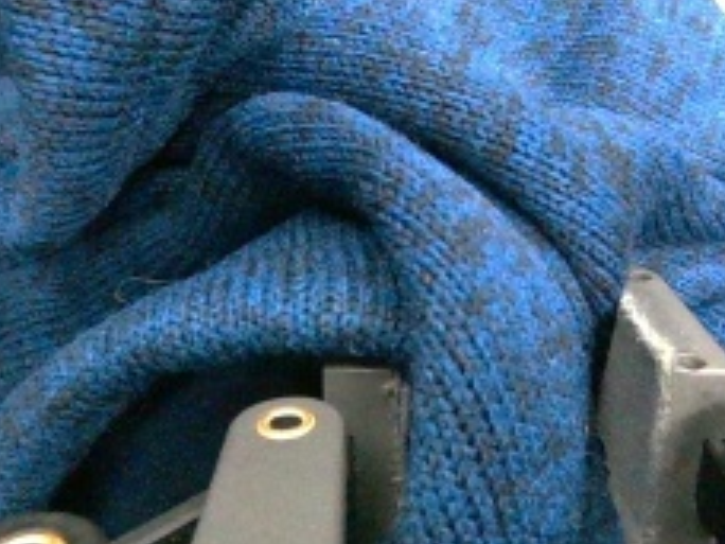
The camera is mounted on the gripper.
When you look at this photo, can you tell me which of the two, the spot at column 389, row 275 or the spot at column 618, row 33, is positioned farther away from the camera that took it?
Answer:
spot at column 618, row 33
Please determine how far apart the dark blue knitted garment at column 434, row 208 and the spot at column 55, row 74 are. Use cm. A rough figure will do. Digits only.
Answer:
5
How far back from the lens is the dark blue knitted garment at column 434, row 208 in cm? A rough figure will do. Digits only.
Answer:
8
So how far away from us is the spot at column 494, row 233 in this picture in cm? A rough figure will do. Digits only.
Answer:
8
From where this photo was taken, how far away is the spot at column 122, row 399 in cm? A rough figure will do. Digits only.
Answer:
9
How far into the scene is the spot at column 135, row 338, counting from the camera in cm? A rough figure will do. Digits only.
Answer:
8
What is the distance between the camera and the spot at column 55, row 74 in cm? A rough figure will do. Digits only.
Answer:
8
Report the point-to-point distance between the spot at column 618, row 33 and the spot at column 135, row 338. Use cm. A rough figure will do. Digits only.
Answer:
10
